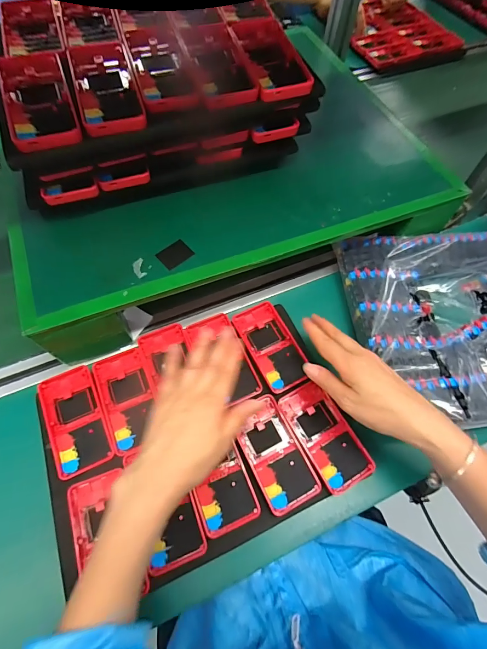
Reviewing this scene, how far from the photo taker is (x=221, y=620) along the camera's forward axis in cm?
36.4

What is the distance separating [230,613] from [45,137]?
0.524m

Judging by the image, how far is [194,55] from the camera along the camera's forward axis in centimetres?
39.4

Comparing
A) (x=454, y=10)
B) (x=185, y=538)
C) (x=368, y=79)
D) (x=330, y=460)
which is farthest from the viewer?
(x=454, y=10)

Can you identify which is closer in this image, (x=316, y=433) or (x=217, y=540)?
(x=217, y=540)

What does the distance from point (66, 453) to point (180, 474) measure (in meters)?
0.173

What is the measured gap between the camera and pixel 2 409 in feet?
2.639

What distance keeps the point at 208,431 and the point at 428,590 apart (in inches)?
11.90

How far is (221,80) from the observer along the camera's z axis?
1.238ft

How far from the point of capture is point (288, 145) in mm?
454

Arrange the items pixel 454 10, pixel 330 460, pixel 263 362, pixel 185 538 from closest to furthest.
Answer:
pixel 185 538 < pixel 330 460 < pixel 263 362 < pixel 454 10

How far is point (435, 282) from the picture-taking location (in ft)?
1.534

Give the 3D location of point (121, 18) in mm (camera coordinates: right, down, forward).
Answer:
(-155, -389, 431)

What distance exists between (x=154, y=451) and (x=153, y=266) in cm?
20.9

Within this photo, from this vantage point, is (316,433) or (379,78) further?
(379,78)

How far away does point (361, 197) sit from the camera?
1.534ft

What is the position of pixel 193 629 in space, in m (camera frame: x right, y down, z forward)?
(-0.058, 0.355, 0.393)

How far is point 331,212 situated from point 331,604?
0.453 m

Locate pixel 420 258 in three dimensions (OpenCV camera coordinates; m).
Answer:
(0.255, -0.095, 0.488)

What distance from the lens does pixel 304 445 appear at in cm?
39.6

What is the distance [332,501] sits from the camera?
0.383 m

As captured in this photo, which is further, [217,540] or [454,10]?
[454,10]

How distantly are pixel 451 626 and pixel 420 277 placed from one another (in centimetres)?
38.1
